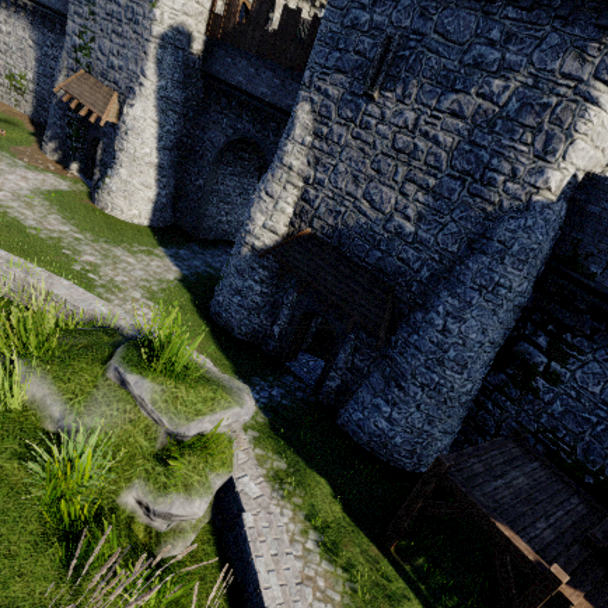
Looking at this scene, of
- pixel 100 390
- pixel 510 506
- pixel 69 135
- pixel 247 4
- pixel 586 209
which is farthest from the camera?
pixel 69 135

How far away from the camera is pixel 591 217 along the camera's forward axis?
1218 cm

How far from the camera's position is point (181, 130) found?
25880 millimetres

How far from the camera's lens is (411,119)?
1405cm

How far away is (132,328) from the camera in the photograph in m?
8.00

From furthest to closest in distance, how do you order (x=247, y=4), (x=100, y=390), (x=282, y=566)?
1. (x=247, y=4)
2. (x=100, y=390)
3. (x=282, y=566)

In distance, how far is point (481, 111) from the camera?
1266cm

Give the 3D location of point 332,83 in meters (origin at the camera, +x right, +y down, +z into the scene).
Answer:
(1.01, -7.39, 15.92)

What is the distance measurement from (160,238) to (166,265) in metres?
3.35

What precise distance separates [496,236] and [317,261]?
6.12 meters

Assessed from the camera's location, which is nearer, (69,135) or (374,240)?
(374,240)

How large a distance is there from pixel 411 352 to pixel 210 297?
35.5 ft

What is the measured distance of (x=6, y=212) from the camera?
21347 millimetres

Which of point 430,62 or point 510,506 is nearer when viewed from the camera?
point 510,506

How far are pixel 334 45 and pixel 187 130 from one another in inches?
503

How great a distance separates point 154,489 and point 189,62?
80.0 ft

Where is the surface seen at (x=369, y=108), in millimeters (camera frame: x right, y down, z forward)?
(2129, -6221, 15020)

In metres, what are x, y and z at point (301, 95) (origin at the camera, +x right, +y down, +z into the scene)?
(-0.04, -7.37, 16.84)

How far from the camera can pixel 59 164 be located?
98.0ft

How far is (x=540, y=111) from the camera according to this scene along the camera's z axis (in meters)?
11.7

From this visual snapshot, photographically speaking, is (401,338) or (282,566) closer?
(282,566)

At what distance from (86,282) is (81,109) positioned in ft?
41.3

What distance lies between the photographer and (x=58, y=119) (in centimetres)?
2978
